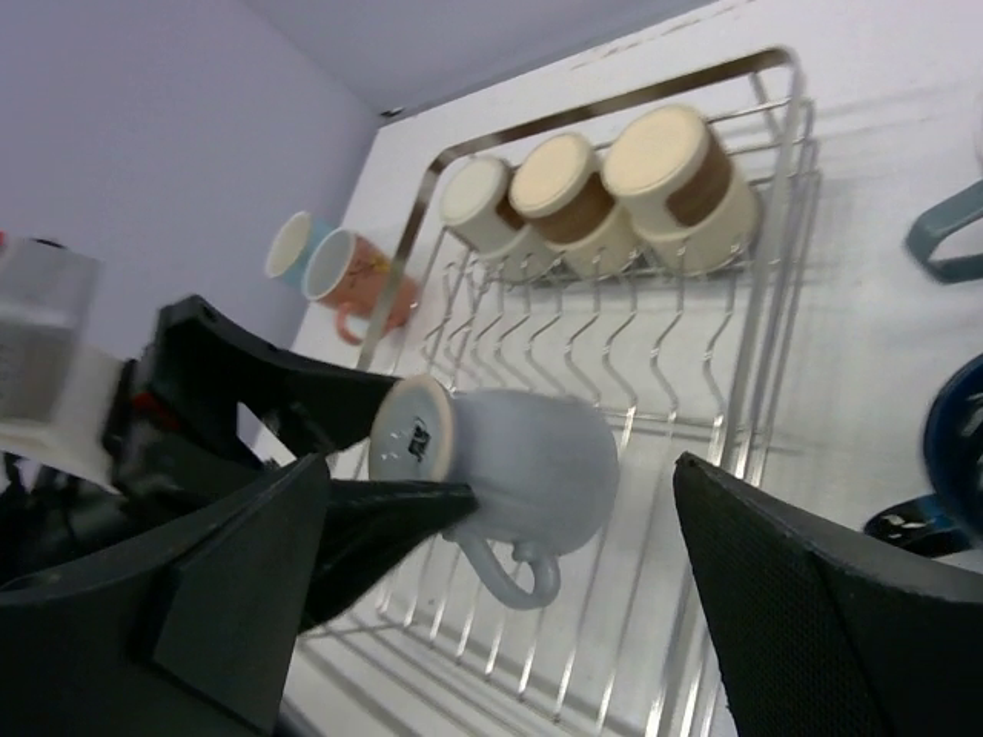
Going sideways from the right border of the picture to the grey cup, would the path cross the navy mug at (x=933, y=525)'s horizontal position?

yes

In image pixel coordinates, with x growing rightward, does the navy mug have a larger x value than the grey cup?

yes

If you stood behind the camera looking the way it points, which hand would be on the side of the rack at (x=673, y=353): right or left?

right

